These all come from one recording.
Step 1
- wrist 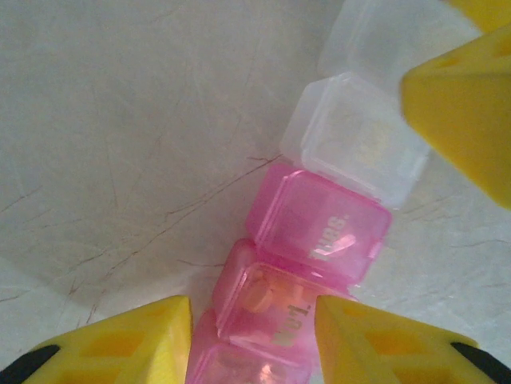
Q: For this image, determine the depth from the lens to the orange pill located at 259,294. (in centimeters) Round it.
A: Around 9 cm
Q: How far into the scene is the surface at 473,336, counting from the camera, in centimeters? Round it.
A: Around 16 cm
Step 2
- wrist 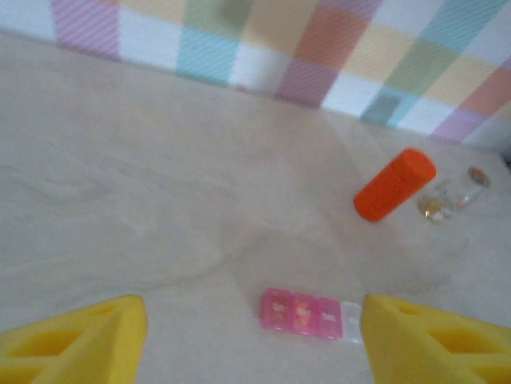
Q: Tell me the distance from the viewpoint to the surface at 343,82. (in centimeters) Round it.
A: Around 54 cm
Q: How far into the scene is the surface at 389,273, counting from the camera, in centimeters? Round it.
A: Around 42 cm
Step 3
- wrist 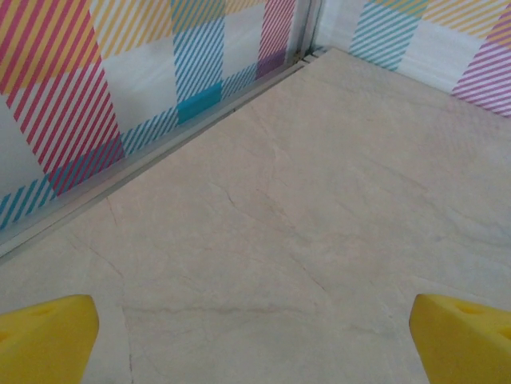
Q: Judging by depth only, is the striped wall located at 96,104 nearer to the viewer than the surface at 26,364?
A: No
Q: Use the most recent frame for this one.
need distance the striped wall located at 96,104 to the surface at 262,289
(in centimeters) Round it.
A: Around 24 cm
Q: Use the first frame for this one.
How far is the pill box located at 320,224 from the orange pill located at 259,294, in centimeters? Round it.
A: Around 3 cm
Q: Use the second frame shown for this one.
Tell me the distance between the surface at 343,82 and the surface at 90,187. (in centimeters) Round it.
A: Around 43 cm
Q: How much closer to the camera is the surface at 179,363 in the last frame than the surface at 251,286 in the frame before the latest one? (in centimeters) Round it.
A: 15 cm
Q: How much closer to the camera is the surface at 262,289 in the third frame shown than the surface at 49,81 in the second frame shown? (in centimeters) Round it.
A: 18 cm
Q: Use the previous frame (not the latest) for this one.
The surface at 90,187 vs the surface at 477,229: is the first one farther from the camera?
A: No
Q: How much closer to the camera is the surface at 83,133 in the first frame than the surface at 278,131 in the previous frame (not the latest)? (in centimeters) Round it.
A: 42 cm
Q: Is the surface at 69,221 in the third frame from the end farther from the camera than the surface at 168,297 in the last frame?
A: No
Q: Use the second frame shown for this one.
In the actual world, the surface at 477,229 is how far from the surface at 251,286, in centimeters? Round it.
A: Around 44 cm
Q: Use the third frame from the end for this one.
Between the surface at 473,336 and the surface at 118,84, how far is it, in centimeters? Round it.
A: Around 20 cm
